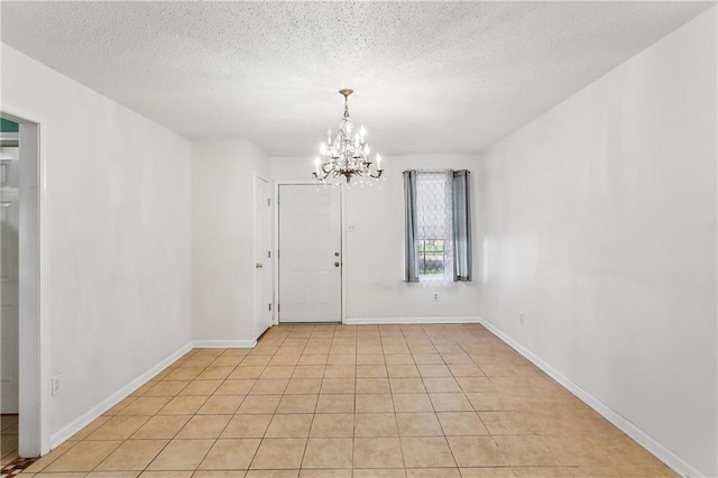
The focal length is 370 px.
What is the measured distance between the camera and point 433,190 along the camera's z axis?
17.7ft

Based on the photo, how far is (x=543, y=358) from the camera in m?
3.61

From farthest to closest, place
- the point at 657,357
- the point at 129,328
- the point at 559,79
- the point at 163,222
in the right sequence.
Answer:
1. the point at 163,222
2. the point at 129,328
3. the point at 559,79
4. the point at 657,357

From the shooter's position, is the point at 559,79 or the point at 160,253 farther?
the point at 160,253

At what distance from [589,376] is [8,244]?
460 cm

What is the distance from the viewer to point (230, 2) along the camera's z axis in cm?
176

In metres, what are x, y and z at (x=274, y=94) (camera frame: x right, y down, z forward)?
(-0.68, -1.15, 2.95)

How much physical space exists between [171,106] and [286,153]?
2.05 m

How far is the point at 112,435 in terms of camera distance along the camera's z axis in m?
2.55

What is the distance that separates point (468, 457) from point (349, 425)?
0.83 m

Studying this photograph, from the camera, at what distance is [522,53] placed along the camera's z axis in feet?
7.50

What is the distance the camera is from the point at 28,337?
7.60 feet

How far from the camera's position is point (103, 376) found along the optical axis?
2889 mm

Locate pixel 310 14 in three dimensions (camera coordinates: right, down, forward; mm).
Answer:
(-245, -1131, 1854)

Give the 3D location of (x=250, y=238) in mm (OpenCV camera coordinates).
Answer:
(-1324, -7, 4508)

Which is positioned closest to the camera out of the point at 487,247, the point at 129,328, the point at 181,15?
the point at 181,15

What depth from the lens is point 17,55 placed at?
7.18 feet

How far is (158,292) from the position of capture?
146 inches

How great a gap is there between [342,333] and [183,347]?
6.39 ft

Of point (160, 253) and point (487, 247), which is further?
point (487, 247)

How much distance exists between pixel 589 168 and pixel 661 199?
741 millimetres

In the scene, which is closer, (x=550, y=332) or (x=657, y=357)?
(x=657, y=357)

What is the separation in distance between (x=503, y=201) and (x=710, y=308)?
110 inches
